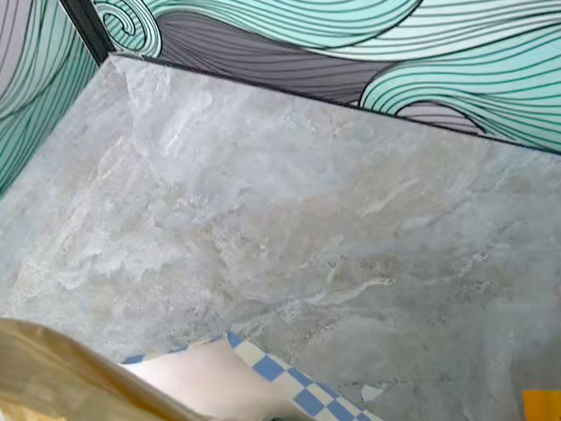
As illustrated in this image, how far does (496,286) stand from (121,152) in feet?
1.627

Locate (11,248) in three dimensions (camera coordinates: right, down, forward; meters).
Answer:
(-0.357, 0.049, 0.609)

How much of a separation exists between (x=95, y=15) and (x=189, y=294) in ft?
1.582

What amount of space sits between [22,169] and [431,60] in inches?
24.20

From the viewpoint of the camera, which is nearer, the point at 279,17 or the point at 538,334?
the point at 538,334

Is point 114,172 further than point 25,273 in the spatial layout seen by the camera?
Yes

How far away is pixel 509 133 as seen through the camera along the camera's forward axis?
0.580 meters

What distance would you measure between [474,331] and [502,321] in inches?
1.09

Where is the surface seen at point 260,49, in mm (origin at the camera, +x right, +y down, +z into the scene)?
(-28, -201, 658)

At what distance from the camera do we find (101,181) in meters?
0.642

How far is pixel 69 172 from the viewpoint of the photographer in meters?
0.661

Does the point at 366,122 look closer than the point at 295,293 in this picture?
No

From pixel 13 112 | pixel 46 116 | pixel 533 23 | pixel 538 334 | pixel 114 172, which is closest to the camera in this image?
pixel 538 334

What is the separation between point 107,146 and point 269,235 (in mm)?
287

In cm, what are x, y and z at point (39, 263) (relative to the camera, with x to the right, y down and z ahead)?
(-30.8, 6.5, 58.8)

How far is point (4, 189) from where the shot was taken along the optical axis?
72.1 centimetres

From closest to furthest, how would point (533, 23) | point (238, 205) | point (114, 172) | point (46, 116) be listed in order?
point (533, 23), point (238, 205), point (114, 172), point (46, 116)

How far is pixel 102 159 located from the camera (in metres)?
0.663

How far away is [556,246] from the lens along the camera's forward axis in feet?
1.611

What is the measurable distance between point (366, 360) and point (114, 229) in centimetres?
34.4

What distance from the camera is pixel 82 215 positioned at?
61.7 cm

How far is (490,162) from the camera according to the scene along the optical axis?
21.81 inches

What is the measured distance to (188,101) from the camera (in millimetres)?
693
